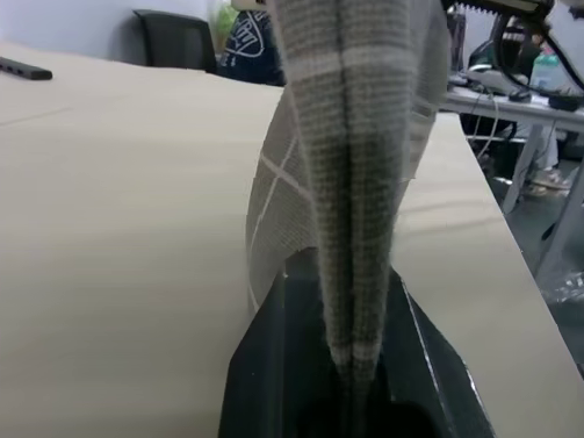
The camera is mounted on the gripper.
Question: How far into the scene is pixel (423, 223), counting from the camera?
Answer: Approx. 28.5 centimeters.

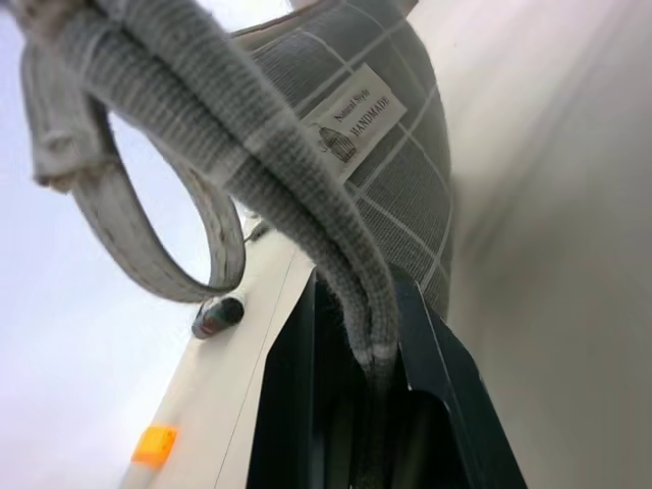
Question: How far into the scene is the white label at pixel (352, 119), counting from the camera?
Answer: Approx. 12.5 centimeters.

